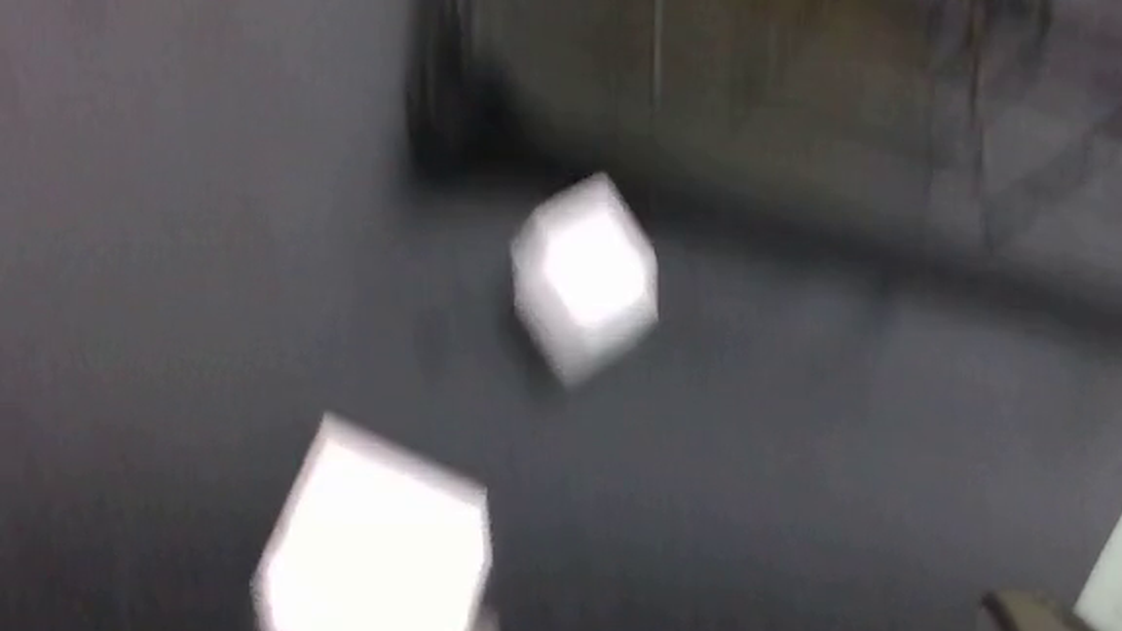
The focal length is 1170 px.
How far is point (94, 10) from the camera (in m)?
0.413
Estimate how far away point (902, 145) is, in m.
0.532
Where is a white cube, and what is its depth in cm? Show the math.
Location: (581, 256)
Edges: (538, 206), (626, 347)
Apparent size = sqrt((626 - 538)^2 + (347 - 206)^2) = 166 px
True size: about 6.4 cm
Depth = focal length * true size / apparent size = 1170 * 6.4 / 166 = 45.1 cm
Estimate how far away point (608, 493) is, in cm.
42.2
